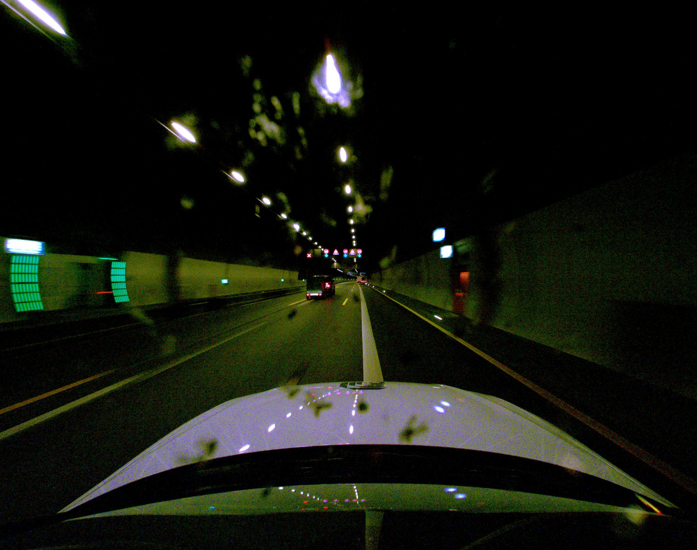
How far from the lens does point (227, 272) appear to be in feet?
87.4

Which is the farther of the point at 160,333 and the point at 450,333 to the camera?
the point at 160,333

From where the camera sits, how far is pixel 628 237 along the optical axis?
4.15 meters

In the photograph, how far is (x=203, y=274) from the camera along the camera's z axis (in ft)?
74.3

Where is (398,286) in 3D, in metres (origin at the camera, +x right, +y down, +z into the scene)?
(5.39, 1.23, 29.98)

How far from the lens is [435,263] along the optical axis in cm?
1514

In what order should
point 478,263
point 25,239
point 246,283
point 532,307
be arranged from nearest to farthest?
point 532,307, point 478,263, point 25,239, point 246,283

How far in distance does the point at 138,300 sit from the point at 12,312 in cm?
553

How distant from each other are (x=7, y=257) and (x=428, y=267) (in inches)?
720

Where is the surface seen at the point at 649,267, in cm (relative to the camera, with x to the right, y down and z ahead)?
(439, -12, 387)

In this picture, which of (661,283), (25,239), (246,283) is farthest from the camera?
(246,283)

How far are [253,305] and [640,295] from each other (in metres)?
16.6

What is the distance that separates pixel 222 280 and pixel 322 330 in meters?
20.9

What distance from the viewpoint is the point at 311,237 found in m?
40.9

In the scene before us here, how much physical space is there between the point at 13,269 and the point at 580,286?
688 inches

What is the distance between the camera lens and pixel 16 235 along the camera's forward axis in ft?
33.8

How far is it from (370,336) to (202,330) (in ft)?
17.5

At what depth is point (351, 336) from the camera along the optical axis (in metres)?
7.19

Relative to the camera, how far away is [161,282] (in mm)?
17921

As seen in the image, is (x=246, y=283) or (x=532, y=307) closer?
(x=532, y=307)

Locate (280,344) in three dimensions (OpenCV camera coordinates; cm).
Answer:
(-158, 159, 643)

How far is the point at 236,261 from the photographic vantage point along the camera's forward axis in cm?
2782

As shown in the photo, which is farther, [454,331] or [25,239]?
[25,239]
